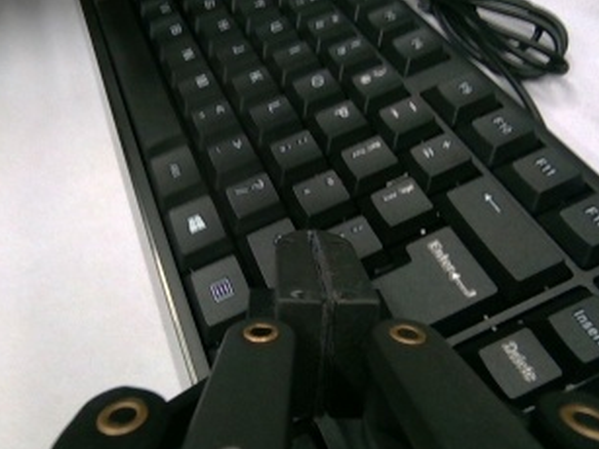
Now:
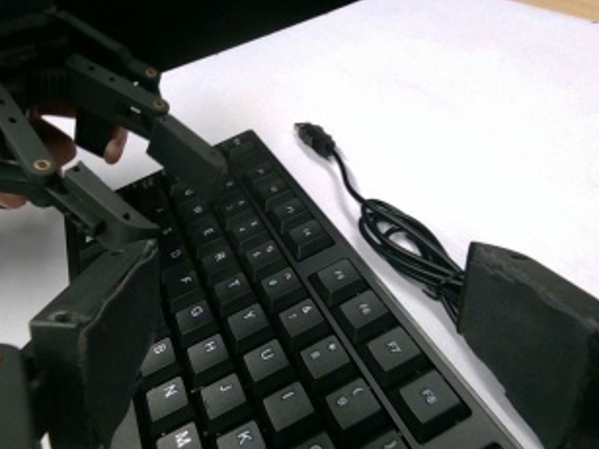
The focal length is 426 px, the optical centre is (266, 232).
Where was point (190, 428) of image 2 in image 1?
[207, 75]
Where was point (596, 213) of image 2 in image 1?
out of view
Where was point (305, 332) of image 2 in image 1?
[311, 12]
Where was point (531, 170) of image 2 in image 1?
out of view
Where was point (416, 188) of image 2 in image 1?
out of view
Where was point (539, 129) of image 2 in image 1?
out of view
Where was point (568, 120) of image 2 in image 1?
out of view
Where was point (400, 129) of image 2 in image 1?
out of view
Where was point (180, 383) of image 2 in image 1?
[196, 50]
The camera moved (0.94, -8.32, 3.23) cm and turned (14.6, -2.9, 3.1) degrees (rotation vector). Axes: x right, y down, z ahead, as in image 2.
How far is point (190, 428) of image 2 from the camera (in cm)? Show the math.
Match in image 1: (207, 75)
Lens distortion: small
Without the rotation = (207, 75) rotated by (-14.6, 2.9, -3.1) degrees = (227, 193)
Shift in y = 193 - 428 = -235 px
Pixels from centre = 193 - 232 = -39 px
Depth = (focal length * move down - pixels from centre * move ahead) / shift = (426 * (-8.32) - (-39) * 3.23) / (-235) = (-3544.32 - (-125.97)) / (-235) = -3418.35 / (-235) = 14.5 cm
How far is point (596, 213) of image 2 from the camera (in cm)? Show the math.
Match in image 1: out of view, so can't triangulate
Estimated depth ~ 19.7 cm
